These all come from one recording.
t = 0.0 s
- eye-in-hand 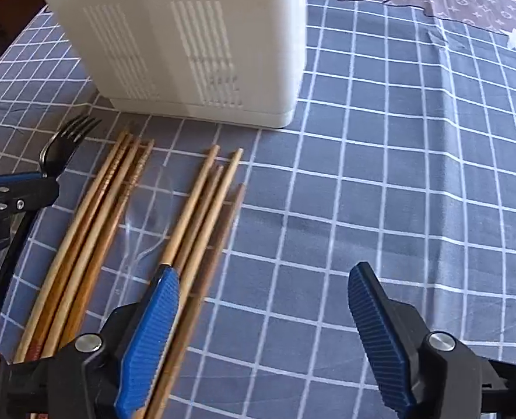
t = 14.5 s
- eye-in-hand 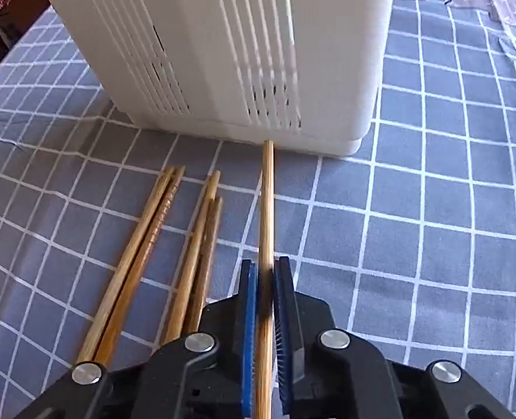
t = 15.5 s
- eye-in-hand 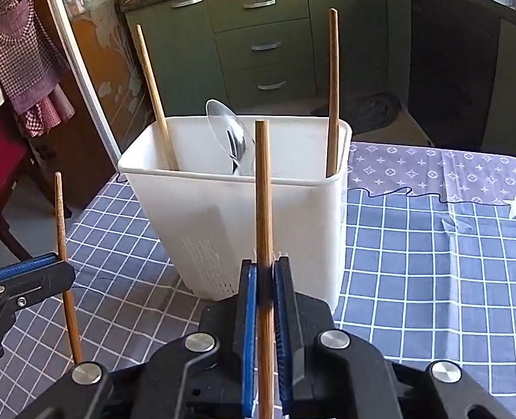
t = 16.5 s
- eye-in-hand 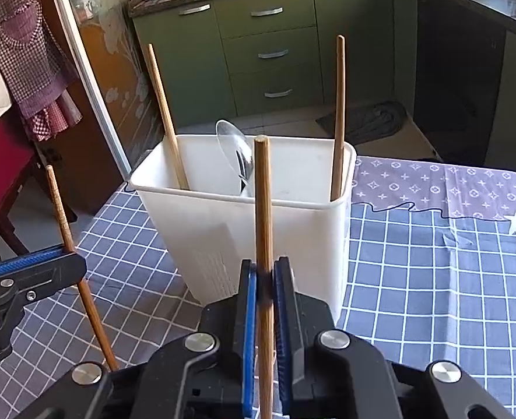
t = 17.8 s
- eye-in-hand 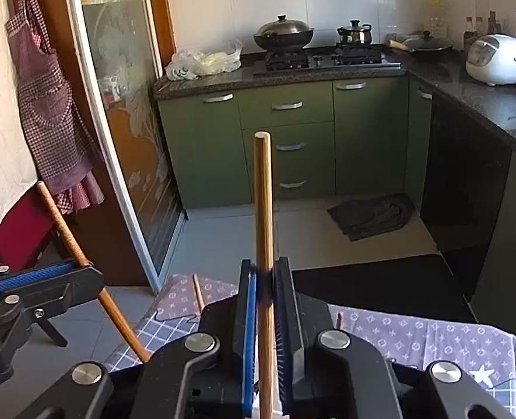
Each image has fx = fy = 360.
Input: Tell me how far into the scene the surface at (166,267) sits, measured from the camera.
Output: Estimated at 175.3 centimetres.
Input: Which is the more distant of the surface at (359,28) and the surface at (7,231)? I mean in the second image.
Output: That's the surface at (7,231).
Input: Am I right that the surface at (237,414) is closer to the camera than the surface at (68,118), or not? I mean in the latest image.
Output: Yes
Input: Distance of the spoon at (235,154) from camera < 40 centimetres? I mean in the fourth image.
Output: Yes
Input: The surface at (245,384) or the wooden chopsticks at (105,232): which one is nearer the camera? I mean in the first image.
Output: The surface at (245,384), it seems.
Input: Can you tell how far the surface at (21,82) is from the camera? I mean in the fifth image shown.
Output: Somewhere near 104.2 centimetres.
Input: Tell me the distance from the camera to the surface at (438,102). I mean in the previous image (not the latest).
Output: Estimated at 131.4 centimetres.
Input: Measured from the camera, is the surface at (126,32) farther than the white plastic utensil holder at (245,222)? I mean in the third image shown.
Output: Yes
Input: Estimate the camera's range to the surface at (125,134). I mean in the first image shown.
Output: The surface at (125,134) sits about 24.4 centimetres away.
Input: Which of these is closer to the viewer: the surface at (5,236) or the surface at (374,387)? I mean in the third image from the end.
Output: Pretty sure it's the surface at (374,387).
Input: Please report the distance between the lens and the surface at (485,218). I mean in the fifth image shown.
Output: 107.2 centimetres or so.
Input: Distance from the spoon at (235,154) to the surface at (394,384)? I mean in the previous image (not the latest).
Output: About 20.4 centimetres apart.
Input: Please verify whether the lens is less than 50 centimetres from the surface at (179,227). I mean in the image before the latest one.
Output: Yes
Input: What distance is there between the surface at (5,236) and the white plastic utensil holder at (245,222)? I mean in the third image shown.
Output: Around 133.3 centimetres, point to point.
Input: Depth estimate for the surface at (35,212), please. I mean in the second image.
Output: Somewhere near 17.7 centimetres.
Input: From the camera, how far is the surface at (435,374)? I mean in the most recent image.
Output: It's roughly 6.7 centimetres from the lens.
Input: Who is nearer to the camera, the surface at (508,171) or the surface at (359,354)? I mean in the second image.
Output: The closer one is the surface at (359,354).
